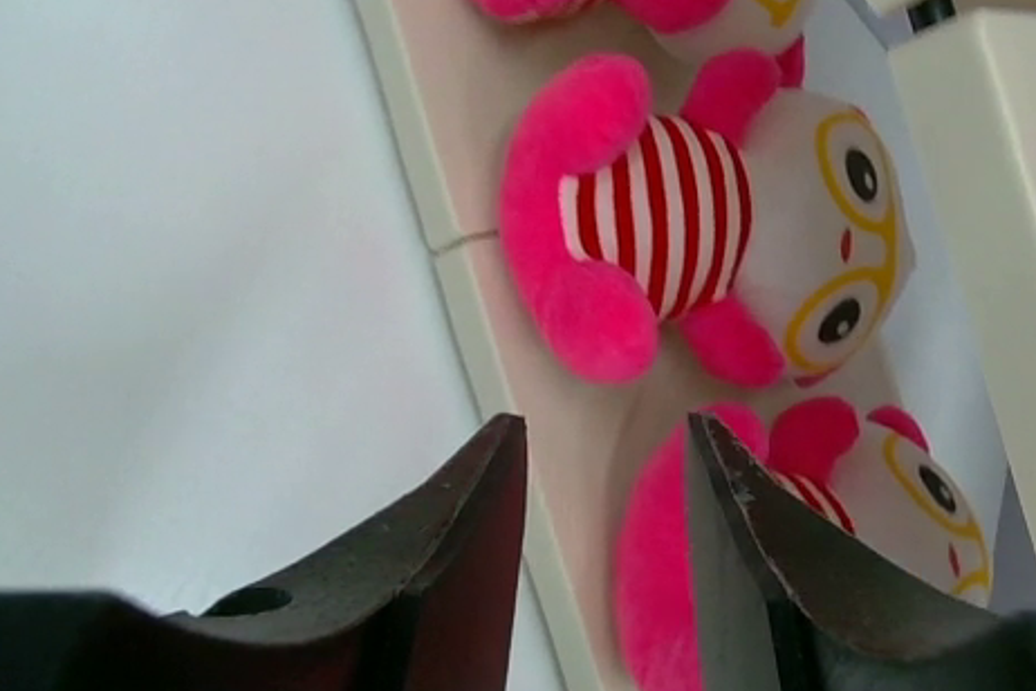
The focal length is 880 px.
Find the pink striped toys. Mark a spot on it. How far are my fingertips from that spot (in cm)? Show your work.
Where the fingertips would meet: at (603, 430), depth ≈ 14.9 cm
Pink striped toys: at (671, 214), depth ≈ 31.2 cm
Ahead = object depth − fingertip depth = 31.2 − 14.9 = 16.3 cm
Right of the fingertips ≈ 2.0 cm
Down from the fingertips ≈ -5.4 cm
Distance = √(ahead² + right² + down²) = √(16.3² + 2.0² + (-5.4)²) = 17.3 cm
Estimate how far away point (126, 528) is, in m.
0.26
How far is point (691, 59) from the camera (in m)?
0.36
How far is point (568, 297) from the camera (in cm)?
29.9
